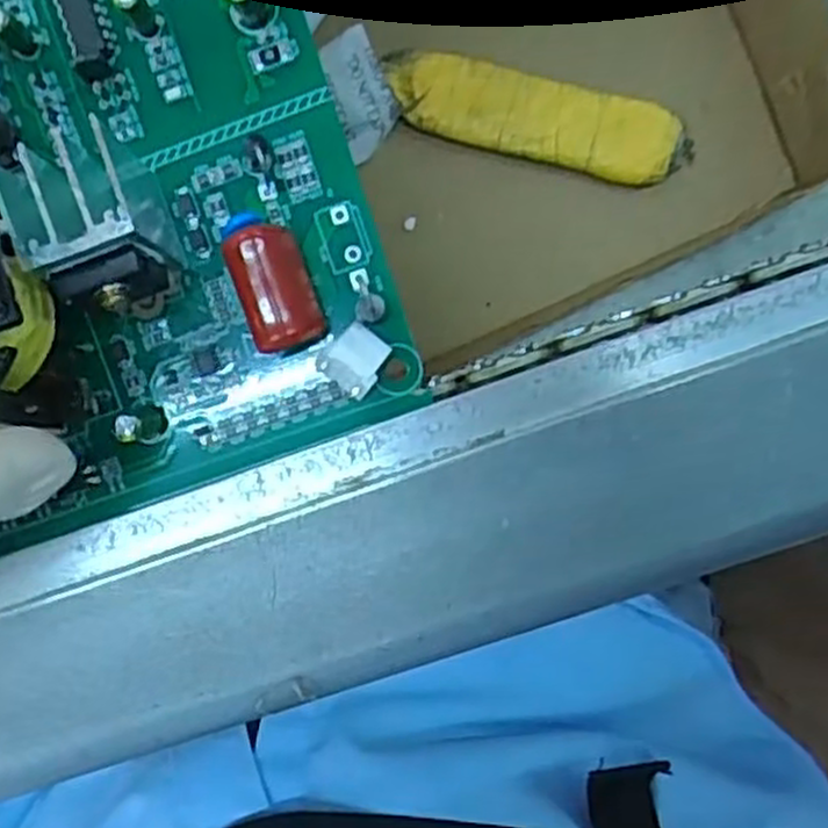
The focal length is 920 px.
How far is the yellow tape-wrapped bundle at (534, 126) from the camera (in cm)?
26.6
